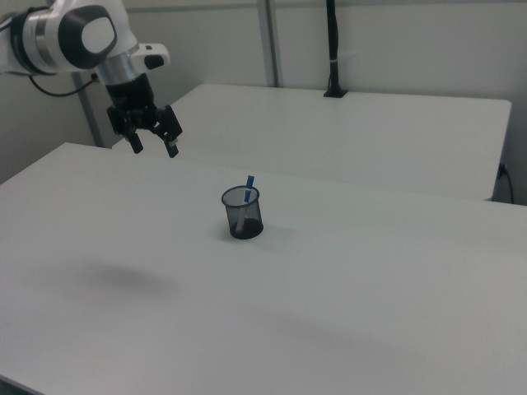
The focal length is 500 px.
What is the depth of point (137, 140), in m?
1.008
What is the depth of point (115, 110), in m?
0.967
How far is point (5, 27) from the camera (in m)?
0.765
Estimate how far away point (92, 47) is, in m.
0.757
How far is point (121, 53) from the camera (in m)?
0.843
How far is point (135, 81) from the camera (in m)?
0.903
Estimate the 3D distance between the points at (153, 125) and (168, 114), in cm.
4.7
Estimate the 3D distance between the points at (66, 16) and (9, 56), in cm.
12.0
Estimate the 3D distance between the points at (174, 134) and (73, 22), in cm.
26.6
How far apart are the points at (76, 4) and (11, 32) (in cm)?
11.1
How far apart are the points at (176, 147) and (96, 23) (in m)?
0.279
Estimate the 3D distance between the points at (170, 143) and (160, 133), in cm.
2.7
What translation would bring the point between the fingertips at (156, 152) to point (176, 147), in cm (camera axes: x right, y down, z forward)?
4.6, -0.6, -3.5
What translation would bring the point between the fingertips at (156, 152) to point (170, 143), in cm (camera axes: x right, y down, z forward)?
3.7, -1.3, -5.0
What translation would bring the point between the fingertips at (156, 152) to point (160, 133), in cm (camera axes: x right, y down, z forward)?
2.1, -3.0, -6.3
